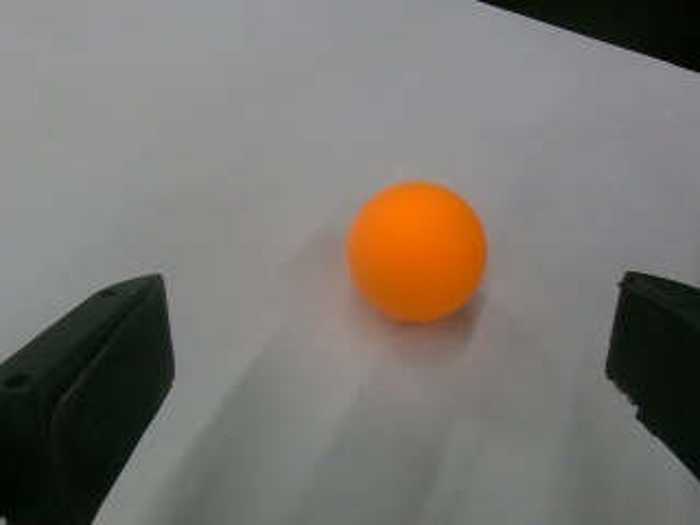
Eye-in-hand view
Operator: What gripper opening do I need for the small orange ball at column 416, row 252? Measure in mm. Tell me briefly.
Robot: 37 mm, roughly.
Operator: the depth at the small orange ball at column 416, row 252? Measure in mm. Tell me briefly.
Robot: Around 122 mm.
